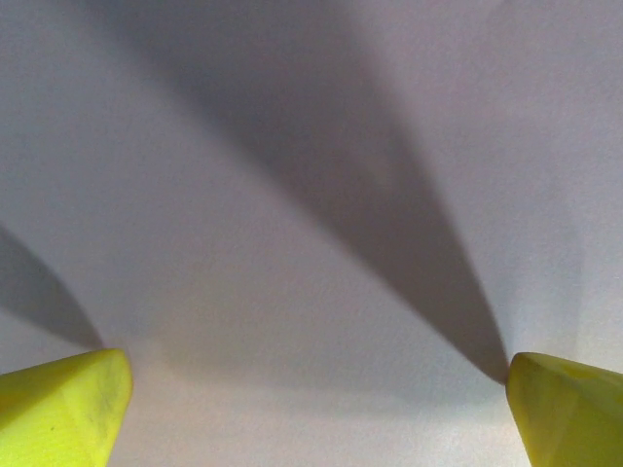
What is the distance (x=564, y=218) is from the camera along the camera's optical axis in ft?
0.276

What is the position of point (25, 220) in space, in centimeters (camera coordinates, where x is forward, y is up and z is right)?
(9.0, 0.3, -6.9)

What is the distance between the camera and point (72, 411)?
7.4 cm

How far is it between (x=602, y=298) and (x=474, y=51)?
6.4 cm

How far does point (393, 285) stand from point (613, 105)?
0.060 meters

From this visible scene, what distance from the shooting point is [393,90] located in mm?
79

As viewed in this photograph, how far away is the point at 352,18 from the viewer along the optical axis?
0.076 metres

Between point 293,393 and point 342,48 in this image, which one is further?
point 293,393

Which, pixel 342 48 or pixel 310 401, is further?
pixel 310 401

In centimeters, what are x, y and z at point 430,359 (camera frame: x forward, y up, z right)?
(9.4, -3.2, 3.0)

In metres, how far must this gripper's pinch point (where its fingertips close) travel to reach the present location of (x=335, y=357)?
0.006

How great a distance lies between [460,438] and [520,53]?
94 millimetres

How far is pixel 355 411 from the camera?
0.099m

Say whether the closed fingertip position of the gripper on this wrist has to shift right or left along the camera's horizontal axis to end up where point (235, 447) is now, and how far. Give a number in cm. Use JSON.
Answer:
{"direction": "left", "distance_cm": 2.2}

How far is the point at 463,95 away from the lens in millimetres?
79

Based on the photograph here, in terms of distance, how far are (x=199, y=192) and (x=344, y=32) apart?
4.6cm

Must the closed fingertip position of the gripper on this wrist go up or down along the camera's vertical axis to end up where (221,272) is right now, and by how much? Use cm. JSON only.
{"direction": "up", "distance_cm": 2.5}

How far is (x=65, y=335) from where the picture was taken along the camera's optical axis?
0.319 ft

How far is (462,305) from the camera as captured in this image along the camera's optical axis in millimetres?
90

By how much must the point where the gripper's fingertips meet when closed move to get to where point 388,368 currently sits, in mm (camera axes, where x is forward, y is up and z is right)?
(2, 0, 18)

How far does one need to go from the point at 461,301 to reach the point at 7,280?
0.112m

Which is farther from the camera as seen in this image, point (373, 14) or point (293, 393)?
point (293, 393)

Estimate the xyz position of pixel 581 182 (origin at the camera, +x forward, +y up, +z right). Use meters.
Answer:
(0.082, 0.011, 0.059)

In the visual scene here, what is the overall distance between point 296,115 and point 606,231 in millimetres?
74

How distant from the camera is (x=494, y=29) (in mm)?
76
